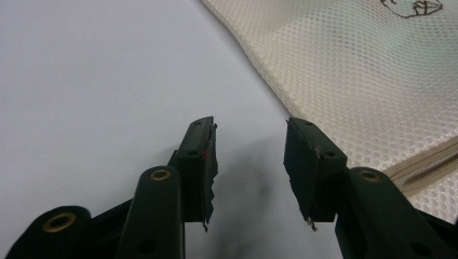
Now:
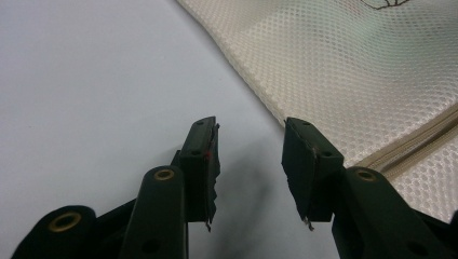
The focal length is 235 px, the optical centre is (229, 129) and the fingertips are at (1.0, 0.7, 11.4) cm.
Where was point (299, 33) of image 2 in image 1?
[324, 39]
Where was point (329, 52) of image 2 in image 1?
[355, 59]
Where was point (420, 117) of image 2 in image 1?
[449, 129]
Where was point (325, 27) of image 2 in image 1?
[351, 34]
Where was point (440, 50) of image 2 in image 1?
out of view
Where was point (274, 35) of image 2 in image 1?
[299, 39]
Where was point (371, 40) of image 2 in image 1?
[397, 49]
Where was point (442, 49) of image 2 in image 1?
out of view
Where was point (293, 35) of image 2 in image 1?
[317, 40]
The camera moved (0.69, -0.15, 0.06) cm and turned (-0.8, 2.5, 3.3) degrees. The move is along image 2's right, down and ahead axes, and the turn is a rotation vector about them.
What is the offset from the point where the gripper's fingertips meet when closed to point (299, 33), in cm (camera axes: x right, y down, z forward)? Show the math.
In image 1: (324, 39)
Lens distortion: small
Corrected for the turn = (324, 39) rotated by (0.8, -2.5, -3.3) degrees = (307, 32)
Shift in x = 307 − 299 = 8 px, too small to triangulate
Estimated depth ≈ 17.8 cm
Right of the camera = (x − centre x) × depth / focal length = (299 − 229) × 17.8 / 235 = 5.3 cm
Down from the camera = (y − centre y) × depth / focal length = (33 − 129) × 17.8 / 235 = -7.3 cm
Offset = (right, down, depth) − fingertips = (5.3, -7.3, 17.8) − (1.0, 0.7, 11.4) = (4.3, -8.0, 6.4) cm
Would the fingertips close on that exact spot? no
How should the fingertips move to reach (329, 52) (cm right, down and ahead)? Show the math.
In image 1: (355, 59)
Lens distortion: small
Corrected for the turn = (355, 59) rotated by (0.8, -2.5, -3.3) degrees = (338, 50)
Shift in x = 338 − 329 = 9 px, too small to triangulate
Estimated depth ≈ 17.1 cm
Right of the camera ≈ 7.4 cm
Down from the camera ≈ -5.7 cm
Offset = (right, down, depth) − fingertips = (7.4, -5.7, 17.1) − (1.0, 0.7, 11.4) = (6.4, -6.4, 5.7) cm
Would the fingertips close on that exact spot? no
